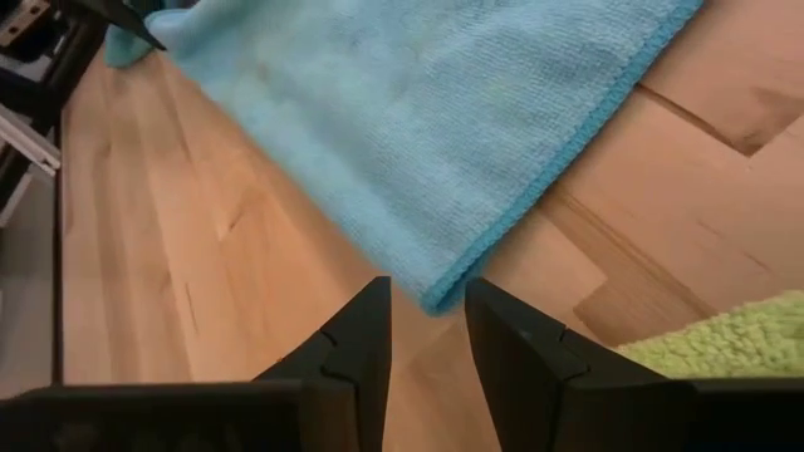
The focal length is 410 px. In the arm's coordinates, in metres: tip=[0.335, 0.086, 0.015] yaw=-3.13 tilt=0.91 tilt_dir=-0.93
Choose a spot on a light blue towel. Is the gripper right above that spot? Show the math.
Light blue towel: pixel (425, 104)
Going straight down, the gripper lands at: (476, 303)
Gap right in the image ~ -0.016 m
Gap up in the image ~ 0.078 m
Image right, in the arm's axes = (cos(yaw), sin(yaw)) = (cos(-3.13), sin(-3.13)) = (-1.000, -0.012)
Image up, in the arm's axes = (-sin(yaw), cos(yaw)) = (0.012, -1.000)
Move = gap right * image right + gap up * image up = -0.016 * (-1.000, -0.012) + 0.078 * (0.012, -1.000) = (0.017, -0.078) m
Goal = tip + move = (0.335, 0.086) + (0.017, -0.078) = (0.352, 0.008) m
Distance to move = sqrt(0.017**2 + (-0.078)**2) = 0.080 m
Lined up (within 0.02 m)? 0.080 >= 0.02, so no
